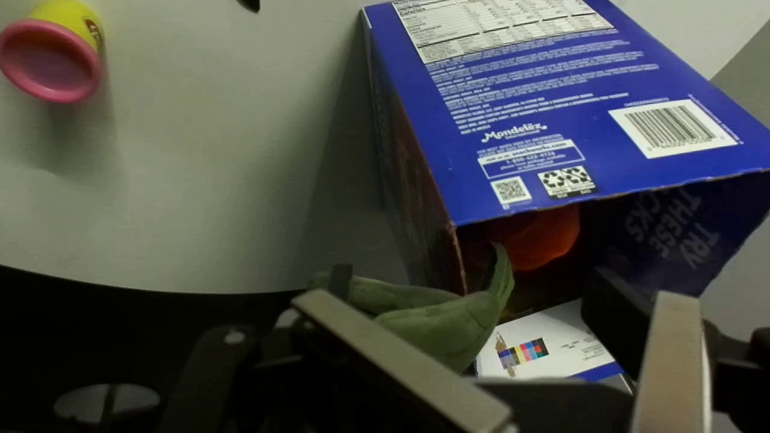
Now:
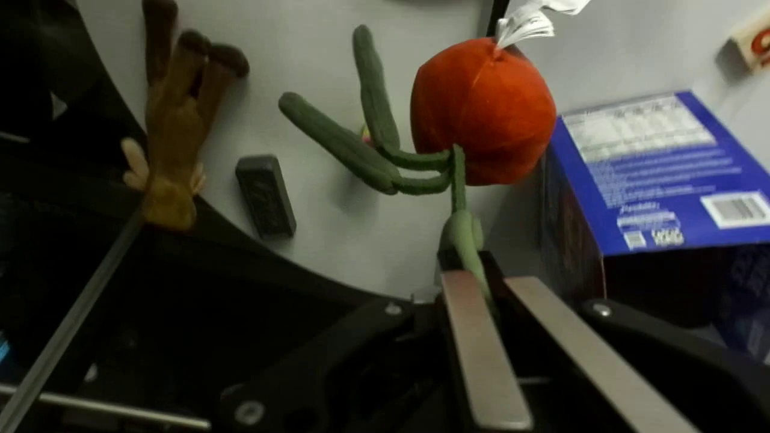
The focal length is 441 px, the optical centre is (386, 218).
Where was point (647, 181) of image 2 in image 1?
[523, 90]
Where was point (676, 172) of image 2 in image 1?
[565, 73]
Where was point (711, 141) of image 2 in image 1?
[609, 26]
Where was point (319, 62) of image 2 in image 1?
out of view
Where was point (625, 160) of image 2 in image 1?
[486, 59]
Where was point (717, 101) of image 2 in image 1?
out of view
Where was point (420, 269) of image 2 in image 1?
[222, 247]
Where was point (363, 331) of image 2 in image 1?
on the gripper
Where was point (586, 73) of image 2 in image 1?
out of view
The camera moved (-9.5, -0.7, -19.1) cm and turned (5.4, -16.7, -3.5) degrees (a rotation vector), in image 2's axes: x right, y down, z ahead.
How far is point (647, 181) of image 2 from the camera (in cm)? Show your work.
In image 1: (523, 90)
Lens distortion: small
Corrected for the turn = (523, 90) rotated by (-5.4, 16.7, 3.5) degrees = (685, 132)
Disparity in y = 132 - 181 = -49 px
Pixels from centre = 132 - 218 = -86 px
Depth = (focal length * move down - pixels from centre * move ahead) / disparity = (441 * (-0.7) - (-86) * (-19.1)) / (-49) = (-308.7 - 1642.6) / (-49) = -1951.3 / (-49) = 39.8 cm
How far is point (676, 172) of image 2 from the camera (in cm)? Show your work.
In image 1: (565, 73)
Lens distortion: small
Corrected for the turn = (565, 73) rotated by (-5.4, 16.7, 3.5) degrees = (742, 113)
Disparity in x = 742 - 676 = 66 px
Pixels from centre = 742 - 386 = 356 px
Depth = (focal length * move right - pixels from centre * move ahead) / disparity = (441 * (-9.5) - 356 * (-19.1)) / 66 = (-4189.5 - (-6799.6)) / 66 = 2610.1 / 66 = 39.5 cm
